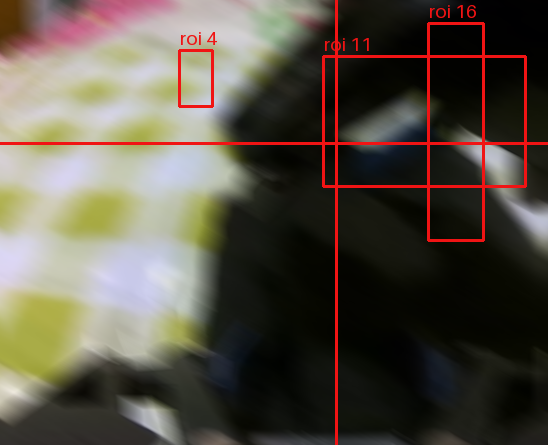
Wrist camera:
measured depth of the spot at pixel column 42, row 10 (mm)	1822
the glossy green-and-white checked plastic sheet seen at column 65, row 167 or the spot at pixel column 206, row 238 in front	spot at pixel column 206, row 238
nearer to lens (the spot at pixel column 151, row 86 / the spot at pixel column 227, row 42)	spot at pixel column 151, row 86
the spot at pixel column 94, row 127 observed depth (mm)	380
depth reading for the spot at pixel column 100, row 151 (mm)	346
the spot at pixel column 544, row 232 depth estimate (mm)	302
